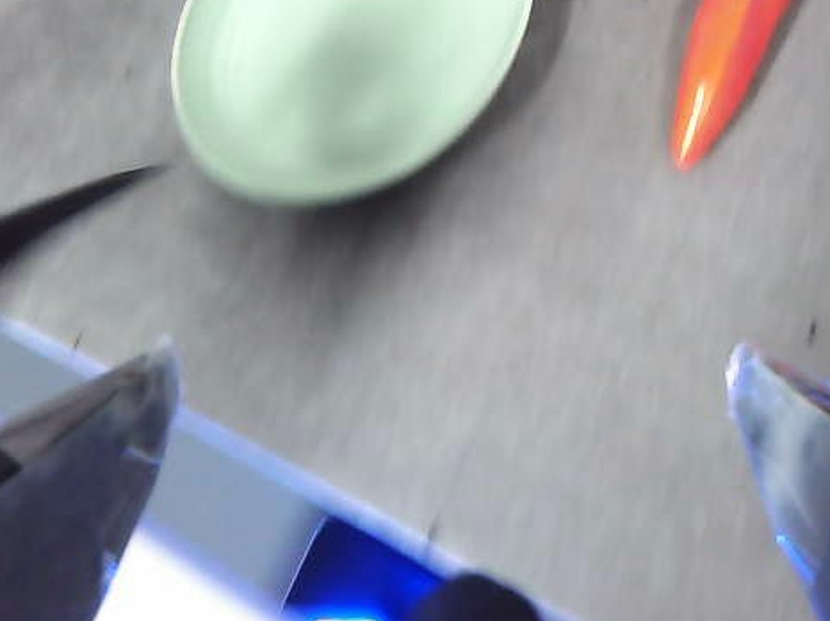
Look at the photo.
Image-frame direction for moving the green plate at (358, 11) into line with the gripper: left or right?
Right.

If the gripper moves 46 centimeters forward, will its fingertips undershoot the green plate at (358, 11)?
Nope.

